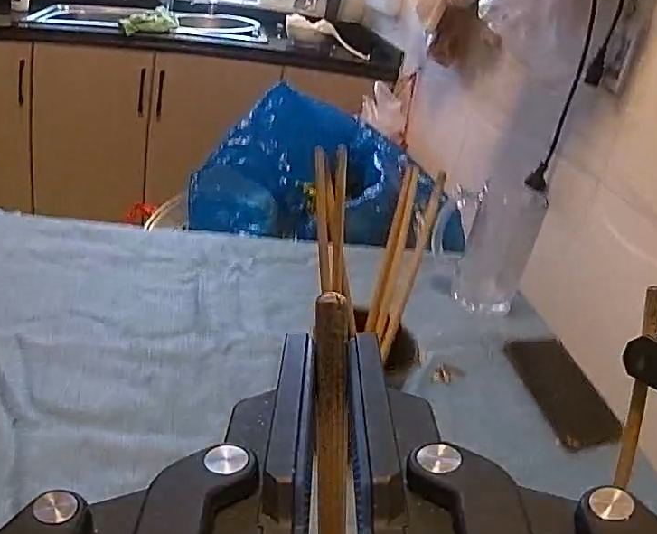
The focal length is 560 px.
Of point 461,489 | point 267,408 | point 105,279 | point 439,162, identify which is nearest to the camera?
point 461,489

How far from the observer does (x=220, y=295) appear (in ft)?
1.930

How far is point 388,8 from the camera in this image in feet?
5.298

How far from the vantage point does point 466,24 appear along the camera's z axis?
110.6cm

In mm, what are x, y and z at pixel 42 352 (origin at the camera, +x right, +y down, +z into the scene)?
(-253, 82, 445)

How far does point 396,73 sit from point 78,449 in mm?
1407

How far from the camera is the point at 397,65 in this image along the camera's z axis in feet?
5.020

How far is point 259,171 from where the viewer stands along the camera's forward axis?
3.016 feet

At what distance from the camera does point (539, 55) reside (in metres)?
0.767

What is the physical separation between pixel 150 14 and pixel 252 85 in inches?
14.87

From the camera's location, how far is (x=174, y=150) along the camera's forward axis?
1.561 m

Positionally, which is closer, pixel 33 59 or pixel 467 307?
pixel 467 307

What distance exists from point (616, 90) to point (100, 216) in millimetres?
1476

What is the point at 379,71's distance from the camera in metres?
1.526

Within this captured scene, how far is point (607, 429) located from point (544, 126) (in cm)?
55.2

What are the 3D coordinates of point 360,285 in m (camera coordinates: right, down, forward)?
(0.037, 0.022, 0.658)

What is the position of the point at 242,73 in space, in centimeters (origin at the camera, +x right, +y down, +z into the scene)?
(-24.4, -54.0, 148.3)

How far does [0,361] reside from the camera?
16.55 inches

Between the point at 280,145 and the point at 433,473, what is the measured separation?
890mm

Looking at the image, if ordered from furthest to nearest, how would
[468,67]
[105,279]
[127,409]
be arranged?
[468,67], [105,279], [127,409]

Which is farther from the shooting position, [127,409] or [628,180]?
[628,180]

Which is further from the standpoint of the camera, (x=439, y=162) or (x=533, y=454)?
(x=439, y=162)

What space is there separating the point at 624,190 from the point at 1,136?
1607 mm
